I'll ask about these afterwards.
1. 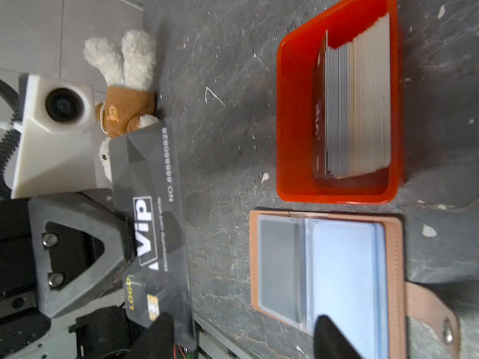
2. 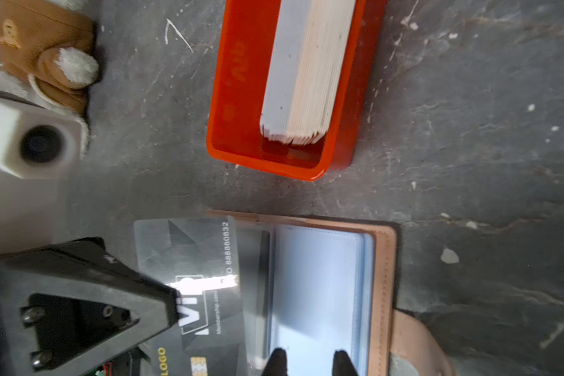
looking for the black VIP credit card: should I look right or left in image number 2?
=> Left
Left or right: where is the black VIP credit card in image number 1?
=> Left
